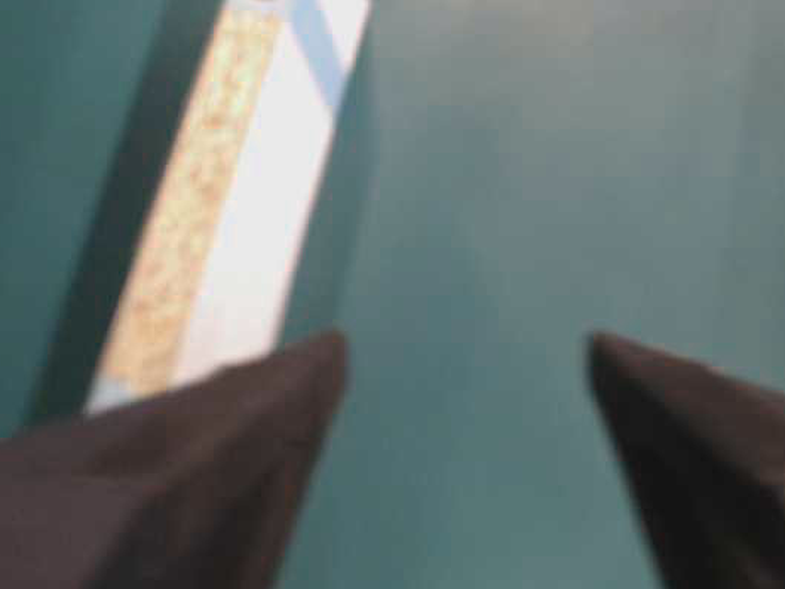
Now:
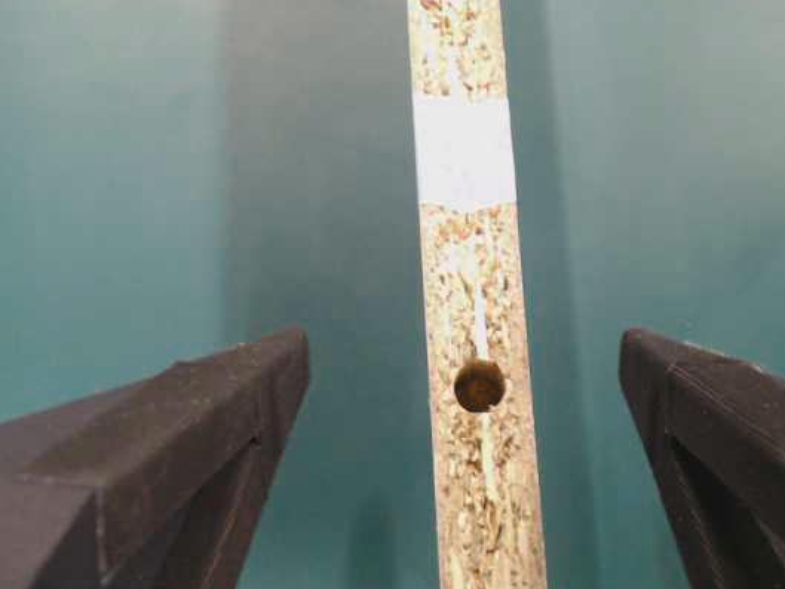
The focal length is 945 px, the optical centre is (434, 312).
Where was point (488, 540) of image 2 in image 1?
out of view
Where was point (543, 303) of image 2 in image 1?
out of view
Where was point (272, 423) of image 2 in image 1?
on the gripper
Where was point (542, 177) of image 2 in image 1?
out of view
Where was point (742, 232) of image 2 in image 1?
out of view
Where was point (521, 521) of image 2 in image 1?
out of view
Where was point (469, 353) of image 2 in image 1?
out of view
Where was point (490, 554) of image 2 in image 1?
out of view
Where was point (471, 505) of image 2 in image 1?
out of view
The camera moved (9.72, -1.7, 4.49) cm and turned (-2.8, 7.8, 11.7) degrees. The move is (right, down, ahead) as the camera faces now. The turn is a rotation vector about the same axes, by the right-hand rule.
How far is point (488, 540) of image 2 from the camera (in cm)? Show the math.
Match in image 1: out of view, so can't triangulate
Depth by eye ≈ 13.2 cm
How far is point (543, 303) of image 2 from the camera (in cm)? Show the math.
Match in image 1: out of view, so can't triangulate
Depth by eye ≈ 19.0 cm
